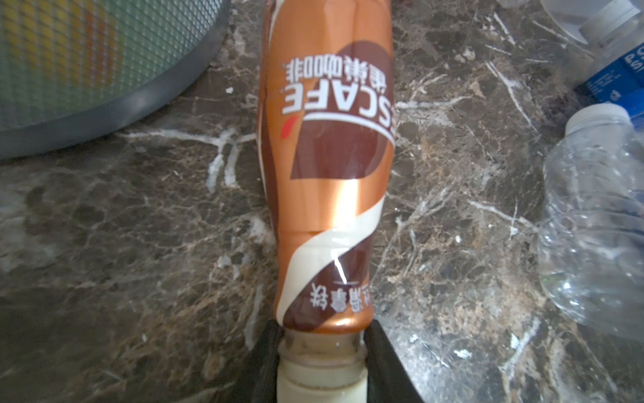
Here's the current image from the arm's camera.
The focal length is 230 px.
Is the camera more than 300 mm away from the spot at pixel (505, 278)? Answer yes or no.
no
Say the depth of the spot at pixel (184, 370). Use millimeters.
Approximately 88 mm.
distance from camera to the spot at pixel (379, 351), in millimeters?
Depth: 74 mm.
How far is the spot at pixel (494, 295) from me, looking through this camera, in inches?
5.2 in or so.
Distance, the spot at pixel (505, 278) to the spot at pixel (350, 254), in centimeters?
Straight line: 12.3 cm.
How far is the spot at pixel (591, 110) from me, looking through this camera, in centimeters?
17.8 cm, roughly.
